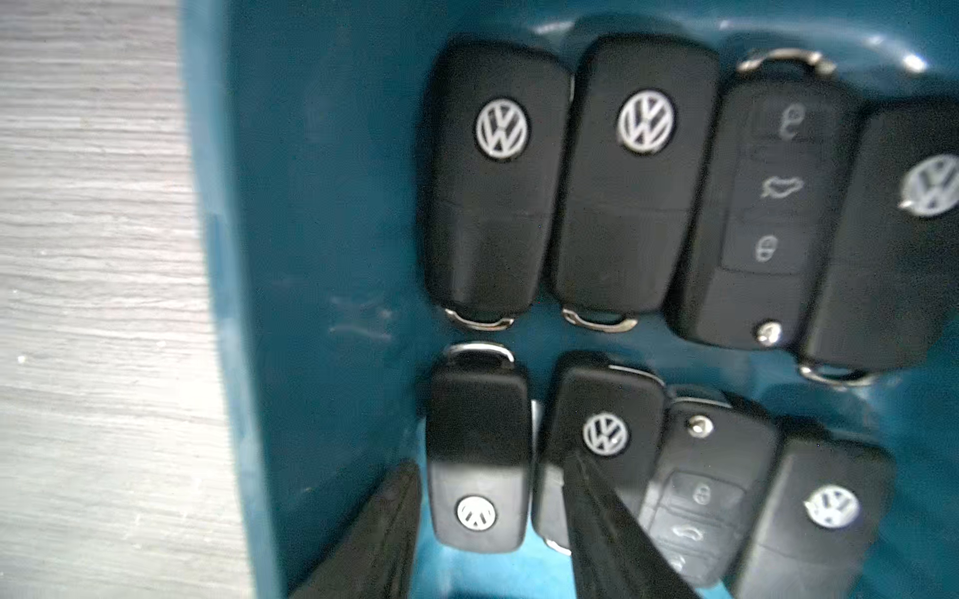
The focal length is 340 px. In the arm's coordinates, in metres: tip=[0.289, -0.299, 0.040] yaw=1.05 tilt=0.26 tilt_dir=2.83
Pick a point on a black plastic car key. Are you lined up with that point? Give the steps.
Black plastic car key: at (476, 451)
Going straight down, the gripper lands at: (488, 453)
Error right in the image ≈ -0.004 m
Error up in the image ≈ 0.000 m
Image right, in the arm's axes = (cos(yaw), sin(yaw)) = (cos(1.05), sin(1.05)) = (0.498, 0.867)
Image up, in the arm's axes = (-sin(yaw), cos(yaw)) = (-0.867, 0.498)
Move = error right * image right + error up * image up = -0.004 * (0.498, 0.867) + 0.000 * (-0.867, 0.498) = (-0.002, -0.003) m
New position = tip + move = (0.289, -0.299) + (-0.002, -0.003) = (0.287, -0.302) m
Distance to move = sqrt((-0.002)^2 + (-0.003)^2) = 0.004 m
Lined up (within 0.02 m)? 0.004 < 0.02, so yes
